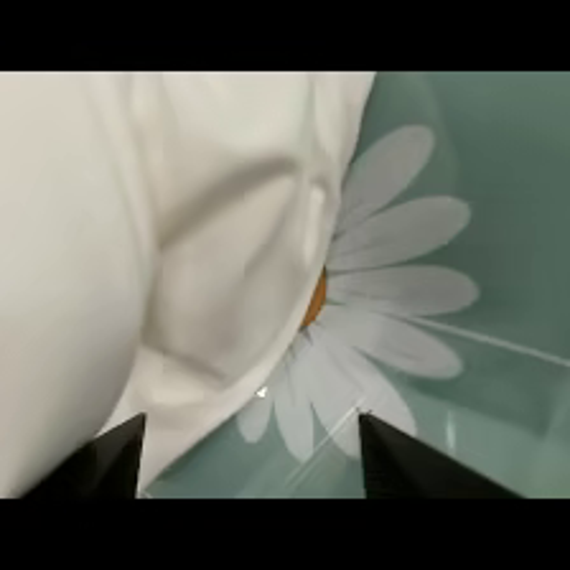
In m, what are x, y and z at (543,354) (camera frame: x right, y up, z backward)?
(0.071, -0.009, -0.140)

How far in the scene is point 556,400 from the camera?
14.1 centimetres

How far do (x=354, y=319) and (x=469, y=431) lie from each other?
1.68 inches

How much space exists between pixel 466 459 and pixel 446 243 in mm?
60

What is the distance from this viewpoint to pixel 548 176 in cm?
12.8

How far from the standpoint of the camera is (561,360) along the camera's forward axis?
0.138m

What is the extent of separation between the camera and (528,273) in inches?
5.34

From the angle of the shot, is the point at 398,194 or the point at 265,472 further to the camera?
the point at 265,472

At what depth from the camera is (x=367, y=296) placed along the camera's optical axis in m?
0.161

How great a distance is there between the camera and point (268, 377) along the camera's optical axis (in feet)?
0.634

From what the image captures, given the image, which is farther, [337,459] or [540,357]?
[337,459]

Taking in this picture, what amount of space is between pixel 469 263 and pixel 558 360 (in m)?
0.030

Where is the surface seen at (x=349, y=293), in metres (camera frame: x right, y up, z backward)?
(0.029, 0.007, -0.165)

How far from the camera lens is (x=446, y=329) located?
15.1 cm

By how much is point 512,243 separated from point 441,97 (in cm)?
3.7

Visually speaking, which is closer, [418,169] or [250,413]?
[418,169]

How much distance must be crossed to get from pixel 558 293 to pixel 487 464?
0.051m

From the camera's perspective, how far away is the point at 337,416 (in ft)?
0.597

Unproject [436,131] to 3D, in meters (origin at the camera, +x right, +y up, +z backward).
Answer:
(0.044, 0.044, -0.137)

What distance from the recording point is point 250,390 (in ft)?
0.645

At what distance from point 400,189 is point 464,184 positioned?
0.051 feet
